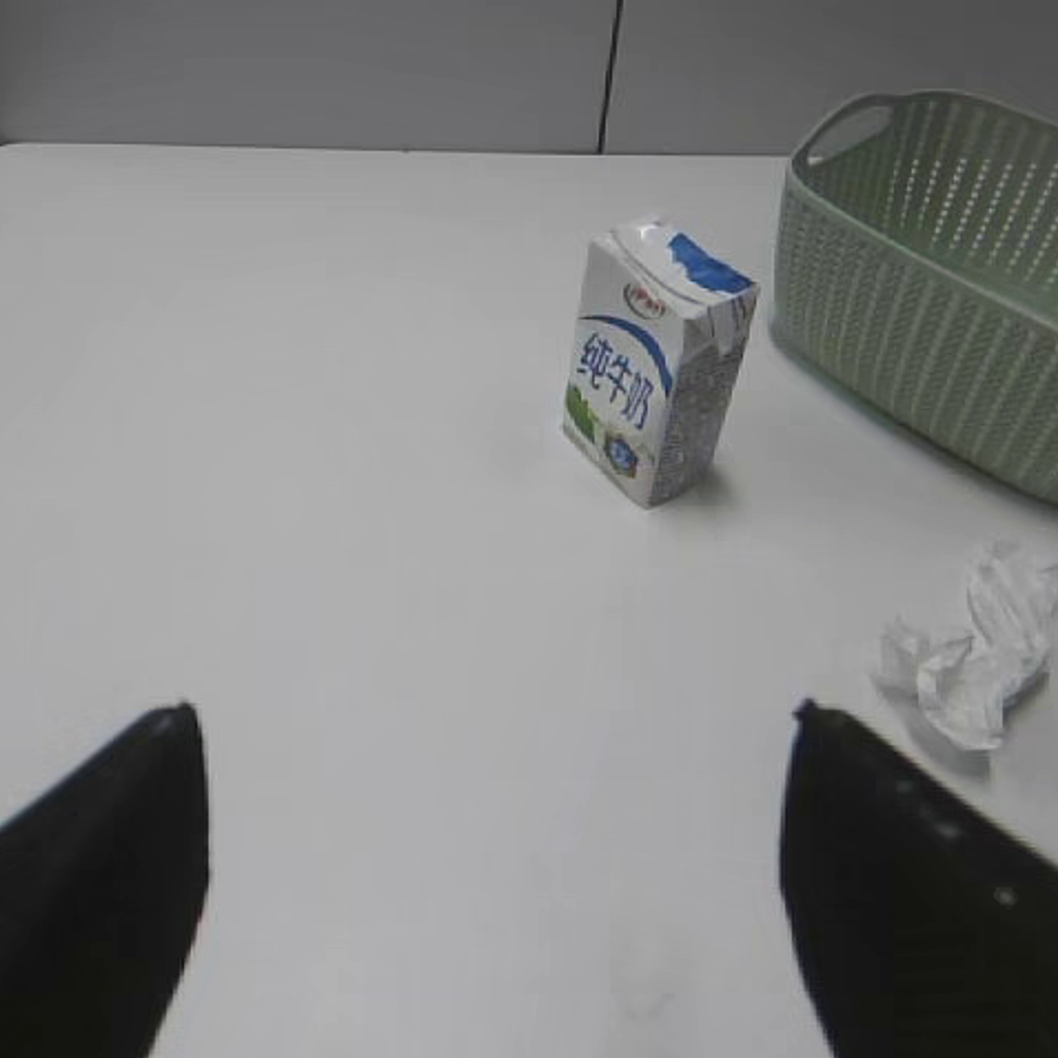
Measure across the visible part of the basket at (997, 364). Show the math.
Real span ≈ 17.1 cm
Edges: (933, 439), (1053, 127)
Span in the image = sqrt((1053 - 933)^2 + (439 - 127)^2) = 334 px
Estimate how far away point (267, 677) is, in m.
0.417
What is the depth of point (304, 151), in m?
0.699
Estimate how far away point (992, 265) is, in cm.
58.7
